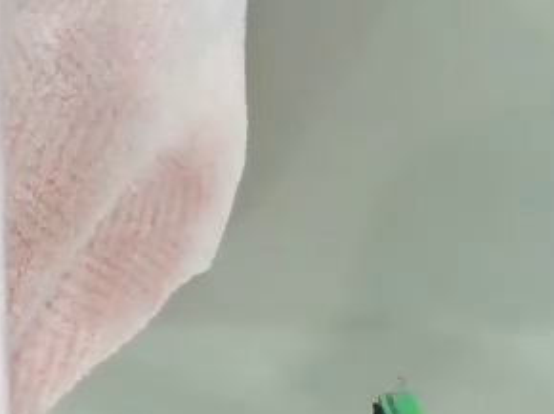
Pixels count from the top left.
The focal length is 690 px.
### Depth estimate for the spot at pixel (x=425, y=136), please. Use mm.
512

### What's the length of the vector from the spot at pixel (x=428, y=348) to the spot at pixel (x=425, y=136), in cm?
16.7

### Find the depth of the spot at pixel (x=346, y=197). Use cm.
52.6

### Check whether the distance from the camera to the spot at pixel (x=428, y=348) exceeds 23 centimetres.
Yes.

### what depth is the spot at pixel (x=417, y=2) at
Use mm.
495

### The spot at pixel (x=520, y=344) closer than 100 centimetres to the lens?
Yes.

